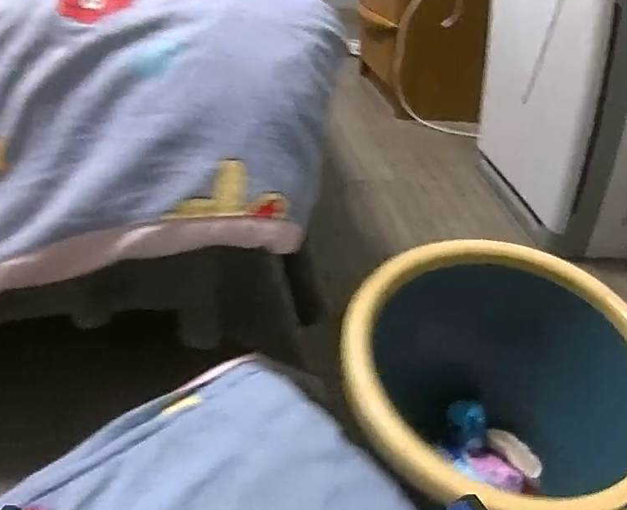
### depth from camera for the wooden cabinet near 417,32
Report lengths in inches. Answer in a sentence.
From the viewpoint of this photo, the wooden cabinet near 417,32 is 49.2 in away.

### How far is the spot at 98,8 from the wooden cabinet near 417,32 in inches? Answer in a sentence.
Measured point to point, the spot at 98,8 and the wooden cabinet near 417,32 are 41.2 in apart.

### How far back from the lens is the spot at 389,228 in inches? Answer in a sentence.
From where the picture was taken, the spot at 389,228 is about 37.3 in away.

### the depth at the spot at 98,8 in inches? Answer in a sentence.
The camera sees the spot at 98,8 at a depth of 15.1 in.

